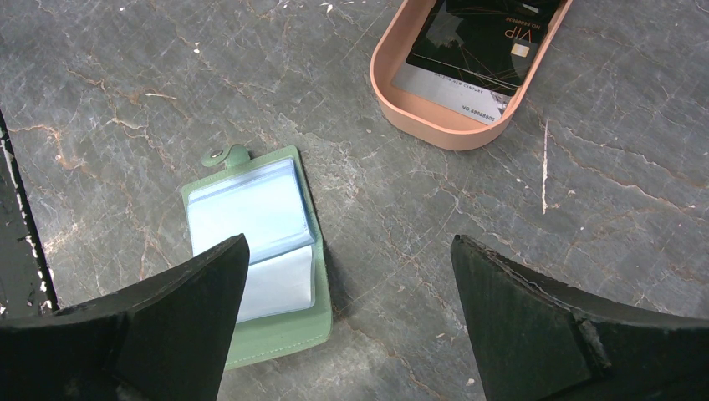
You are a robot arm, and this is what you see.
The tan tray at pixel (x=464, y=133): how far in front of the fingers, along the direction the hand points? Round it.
Depth-wise, along the approach, the tan tray at pixel (x=464, y=133) lies in front of the fingers by 0.09 metres.
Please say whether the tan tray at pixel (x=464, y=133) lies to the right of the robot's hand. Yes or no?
yes
